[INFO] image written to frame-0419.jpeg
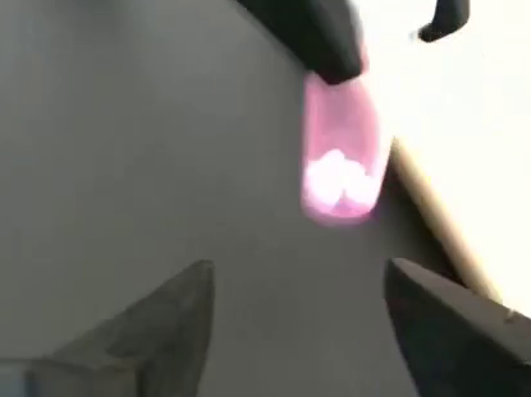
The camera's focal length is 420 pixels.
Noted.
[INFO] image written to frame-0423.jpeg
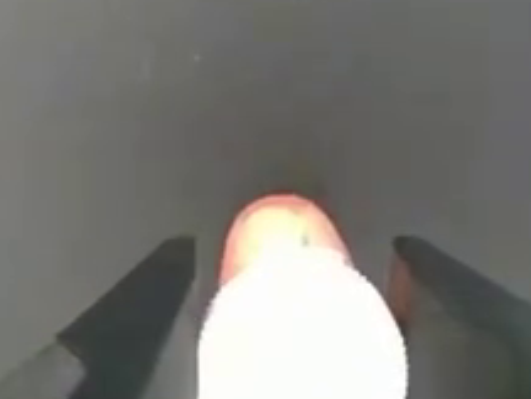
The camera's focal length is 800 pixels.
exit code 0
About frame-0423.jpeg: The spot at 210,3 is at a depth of 6 inches.
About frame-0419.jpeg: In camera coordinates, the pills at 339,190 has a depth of 5 inches.
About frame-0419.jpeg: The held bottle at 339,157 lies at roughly 4 inches from the camera.
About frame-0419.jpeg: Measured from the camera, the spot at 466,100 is 10 inches away.
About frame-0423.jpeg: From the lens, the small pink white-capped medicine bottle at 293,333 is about 4 inches away.
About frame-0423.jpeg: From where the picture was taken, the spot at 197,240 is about 6 inches away.
